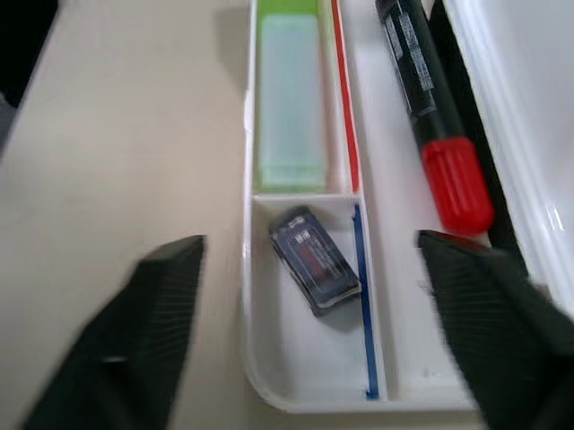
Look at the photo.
Q: At what distance from the camera does point 355,185 appear in metres?
A: ~0.123 m
Q: how far away is point 514,141 from point 355,185
(Unit: metres)
A: ~0.057 m
Q: From this vantage point, how far off is point 501,52 in metres?
A: ~0.132 m
Q: camera to point 514,141 distance pls
(Unit: metres)
A: ~0.122 m
